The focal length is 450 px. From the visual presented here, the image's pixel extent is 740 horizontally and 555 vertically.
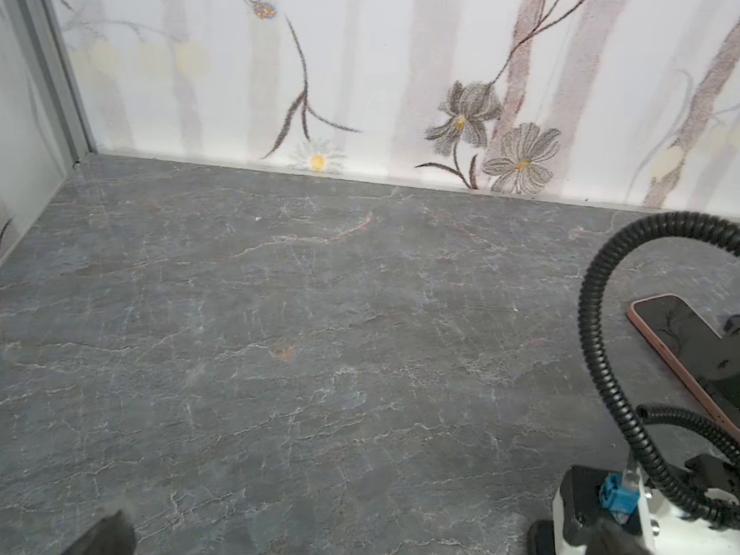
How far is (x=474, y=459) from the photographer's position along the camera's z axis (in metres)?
0.36

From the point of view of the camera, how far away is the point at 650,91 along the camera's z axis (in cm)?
59.0

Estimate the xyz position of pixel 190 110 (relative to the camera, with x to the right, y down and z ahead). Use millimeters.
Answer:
(-231, -201, 580)

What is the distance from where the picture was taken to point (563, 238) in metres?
0.58

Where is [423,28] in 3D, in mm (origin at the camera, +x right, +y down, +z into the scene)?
(62, -273, 534)

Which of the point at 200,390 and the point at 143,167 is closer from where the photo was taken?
the point at 200,390

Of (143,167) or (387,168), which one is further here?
(387,168)

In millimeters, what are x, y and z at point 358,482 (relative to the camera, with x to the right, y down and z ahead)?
(-8, 143, 336)

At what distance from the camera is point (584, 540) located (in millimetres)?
88

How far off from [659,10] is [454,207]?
30.7 centimetres

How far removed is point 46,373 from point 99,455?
0.09 metres

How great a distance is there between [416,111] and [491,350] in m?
0.32

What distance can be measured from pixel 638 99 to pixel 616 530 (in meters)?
0.65

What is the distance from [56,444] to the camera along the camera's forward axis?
32.5 centimetres

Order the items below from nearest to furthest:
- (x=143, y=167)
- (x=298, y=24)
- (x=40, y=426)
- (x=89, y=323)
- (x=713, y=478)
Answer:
1. (x=713, y=478)
2. (x=40, y=426)
3. (x=89, y=323)
4. (x=298, y=24)
5. (x=143, y=167)

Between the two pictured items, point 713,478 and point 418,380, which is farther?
point 418,380

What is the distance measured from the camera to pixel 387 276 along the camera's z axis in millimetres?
488

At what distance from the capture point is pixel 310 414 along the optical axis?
367mm

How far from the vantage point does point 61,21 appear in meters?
0.51

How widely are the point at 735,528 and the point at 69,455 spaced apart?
40.8cm

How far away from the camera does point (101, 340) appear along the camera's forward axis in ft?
1.27

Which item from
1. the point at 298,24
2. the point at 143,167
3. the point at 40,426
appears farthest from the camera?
the point at 143,167

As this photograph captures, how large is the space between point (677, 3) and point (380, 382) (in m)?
0.53
